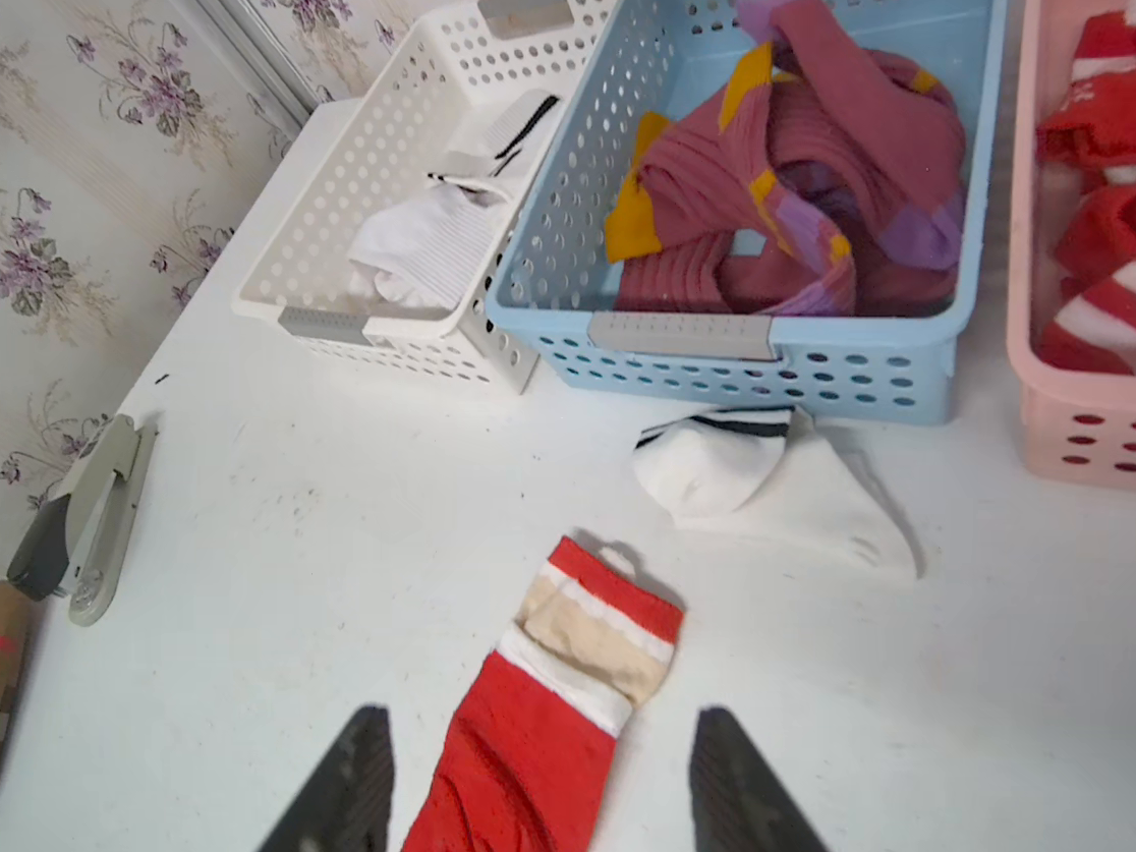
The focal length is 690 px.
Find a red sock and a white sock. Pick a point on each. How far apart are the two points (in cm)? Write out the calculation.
Red sock: at (498, 840), depth ≈ 28.2 cm
White sock: at (803, 505), depth ≈ 29.0 cm
Difference in the image plane ≈ 18.1 cm
Depth difference = 29.0 - 28.2 = 0.8 cm
Straight-line distance = √(difference in the image plane² + depth difference²) = √(18.1² + 0.8²) = 18.1 cm
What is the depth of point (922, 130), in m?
0.320
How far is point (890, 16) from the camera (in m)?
0.431
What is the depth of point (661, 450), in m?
0.321
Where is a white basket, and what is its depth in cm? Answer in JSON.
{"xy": [457, 72], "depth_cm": 60.4}
